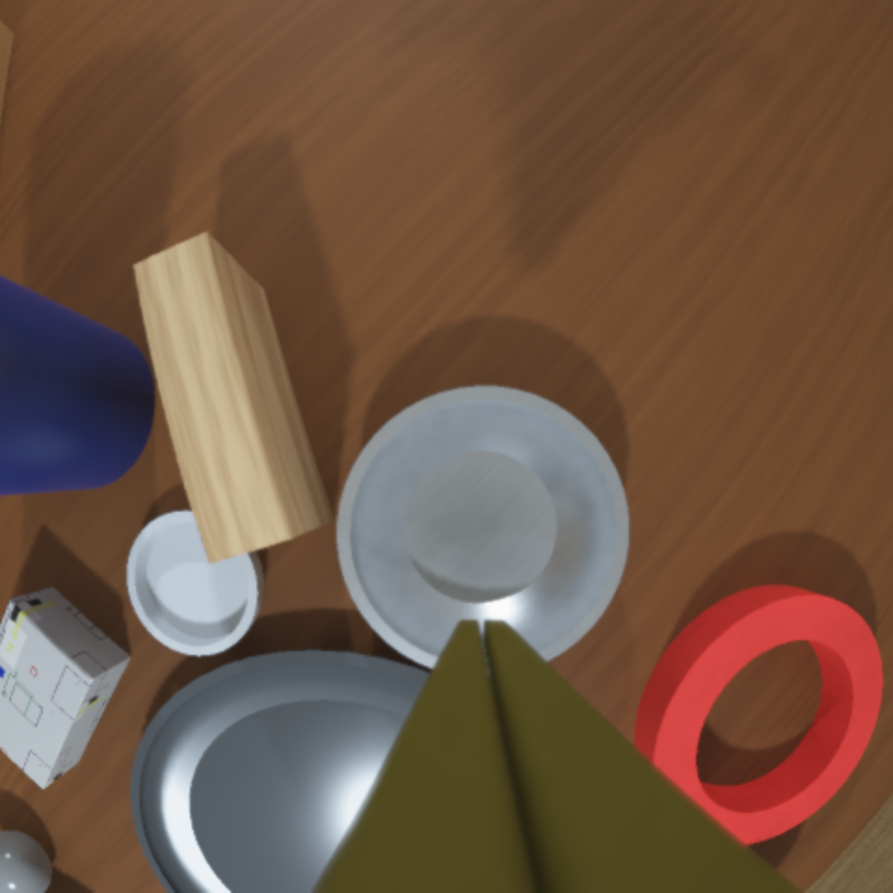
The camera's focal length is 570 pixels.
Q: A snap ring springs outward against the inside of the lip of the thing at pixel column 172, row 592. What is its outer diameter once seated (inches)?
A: 1.9
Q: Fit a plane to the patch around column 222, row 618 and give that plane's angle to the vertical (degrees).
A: 90
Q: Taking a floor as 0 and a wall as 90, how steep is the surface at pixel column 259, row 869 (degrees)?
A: 0
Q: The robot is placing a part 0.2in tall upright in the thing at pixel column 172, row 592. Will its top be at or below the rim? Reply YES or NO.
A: YES
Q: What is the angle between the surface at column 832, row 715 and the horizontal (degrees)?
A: 90
